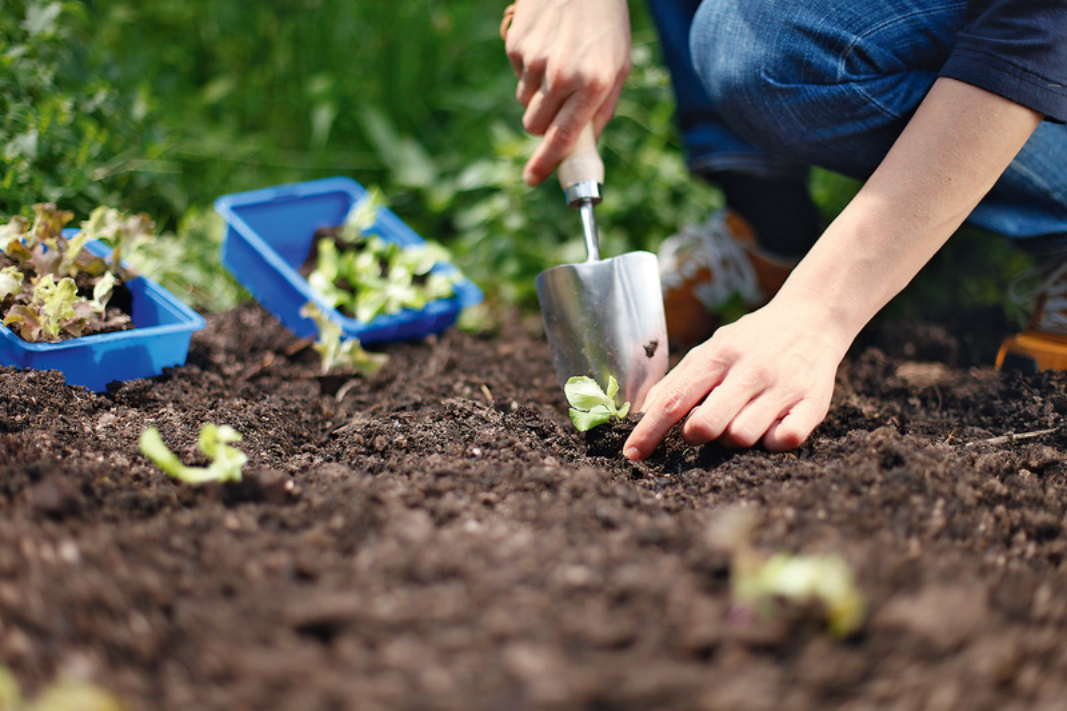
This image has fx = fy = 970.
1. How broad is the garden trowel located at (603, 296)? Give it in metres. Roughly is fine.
0.08 m
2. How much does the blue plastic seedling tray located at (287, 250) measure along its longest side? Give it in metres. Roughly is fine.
0.22 m
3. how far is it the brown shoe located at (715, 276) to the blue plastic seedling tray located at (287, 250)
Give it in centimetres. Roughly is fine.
38 cm
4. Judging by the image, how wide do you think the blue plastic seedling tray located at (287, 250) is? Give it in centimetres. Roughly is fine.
14 cm
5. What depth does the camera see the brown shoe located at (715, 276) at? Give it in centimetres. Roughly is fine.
81 cm
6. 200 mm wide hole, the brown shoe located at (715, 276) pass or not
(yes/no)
yes
